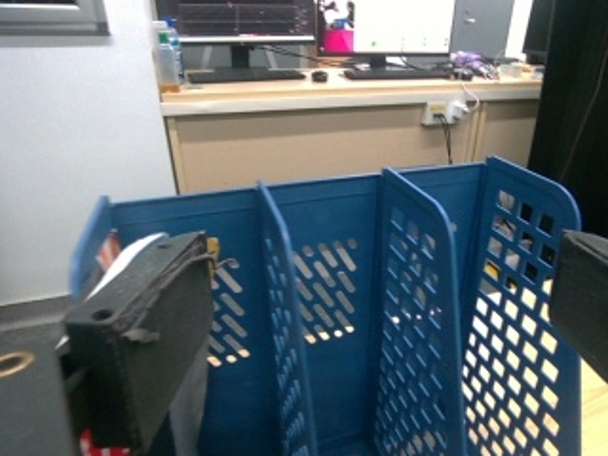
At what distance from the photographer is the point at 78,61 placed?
1188mm

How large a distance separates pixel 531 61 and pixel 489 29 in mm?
2269

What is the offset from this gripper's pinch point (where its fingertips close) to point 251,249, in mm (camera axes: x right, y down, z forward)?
(-51, 6, 153)

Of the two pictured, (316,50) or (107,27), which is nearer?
(107,27)

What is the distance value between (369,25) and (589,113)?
909 millimetres

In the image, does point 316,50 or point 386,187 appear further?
point 316,50

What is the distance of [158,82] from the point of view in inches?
51.25

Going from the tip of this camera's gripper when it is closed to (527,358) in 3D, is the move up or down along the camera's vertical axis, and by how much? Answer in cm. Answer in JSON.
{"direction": "down", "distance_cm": 8.3}

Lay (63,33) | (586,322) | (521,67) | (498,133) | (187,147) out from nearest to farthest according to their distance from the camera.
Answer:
(586,322)
(63,33)
(187,147)
(498,133)
(521,67)

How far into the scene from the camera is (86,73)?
1.205 metres

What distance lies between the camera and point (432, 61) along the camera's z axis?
1.844 m

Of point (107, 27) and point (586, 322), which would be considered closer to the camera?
point (586, 322)

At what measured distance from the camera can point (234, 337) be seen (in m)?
0.292

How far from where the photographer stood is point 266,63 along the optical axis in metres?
1.876

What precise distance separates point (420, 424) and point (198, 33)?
1.649m

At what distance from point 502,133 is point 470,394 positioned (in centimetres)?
161.9

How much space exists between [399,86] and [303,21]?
480 millimetres

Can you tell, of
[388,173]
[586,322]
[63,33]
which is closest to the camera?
[586,322]

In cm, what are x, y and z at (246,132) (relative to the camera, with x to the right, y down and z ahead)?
(-19.2, -32.3, 140.9)

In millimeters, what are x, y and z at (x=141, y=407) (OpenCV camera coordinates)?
(-26, 29, 67)

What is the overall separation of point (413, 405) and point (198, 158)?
4.174 ft

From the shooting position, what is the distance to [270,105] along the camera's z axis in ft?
4.483

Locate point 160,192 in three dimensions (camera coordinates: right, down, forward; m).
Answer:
(-0.473, -0.117, 1.410)

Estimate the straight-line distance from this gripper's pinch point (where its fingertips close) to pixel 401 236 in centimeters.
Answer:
14.6

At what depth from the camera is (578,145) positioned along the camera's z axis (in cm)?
137.7

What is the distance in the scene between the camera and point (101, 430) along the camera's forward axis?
66 mm

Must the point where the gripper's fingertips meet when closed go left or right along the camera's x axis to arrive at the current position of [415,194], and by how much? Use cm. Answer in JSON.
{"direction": "right", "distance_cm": 4.4}
